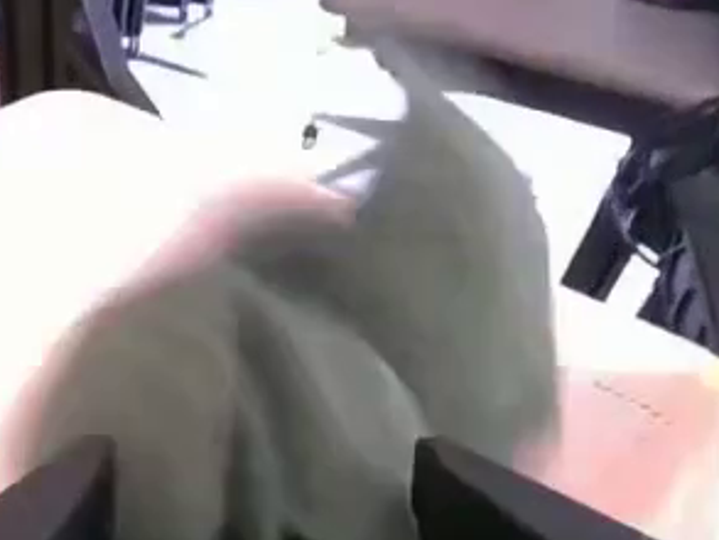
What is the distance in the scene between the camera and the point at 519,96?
728 mm

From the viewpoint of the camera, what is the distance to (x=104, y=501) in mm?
86

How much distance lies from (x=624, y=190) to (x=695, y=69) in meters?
0.204

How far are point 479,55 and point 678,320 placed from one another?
341 millimetres

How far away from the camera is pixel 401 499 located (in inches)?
4.32

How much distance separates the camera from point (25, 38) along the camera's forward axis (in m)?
0.329

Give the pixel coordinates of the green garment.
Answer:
(271, 460)

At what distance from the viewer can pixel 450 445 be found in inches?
4.12

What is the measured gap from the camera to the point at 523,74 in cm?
71.8

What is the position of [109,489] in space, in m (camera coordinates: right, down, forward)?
(-0.030, 0.026, 0.089)

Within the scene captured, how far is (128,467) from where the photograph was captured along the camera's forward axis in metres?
0.099

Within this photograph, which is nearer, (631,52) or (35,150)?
(35,150)

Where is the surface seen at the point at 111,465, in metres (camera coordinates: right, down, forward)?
(-0.030, 0.024, 0.092)

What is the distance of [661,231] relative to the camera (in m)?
0.546

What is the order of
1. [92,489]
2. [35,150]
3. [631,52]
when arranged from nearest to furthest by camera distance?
1. [92,489]
2. [35,150]
3. [631,52]

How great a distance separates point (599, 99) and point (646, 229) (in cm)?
18.5

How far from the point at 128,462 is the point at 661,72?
0.691 m
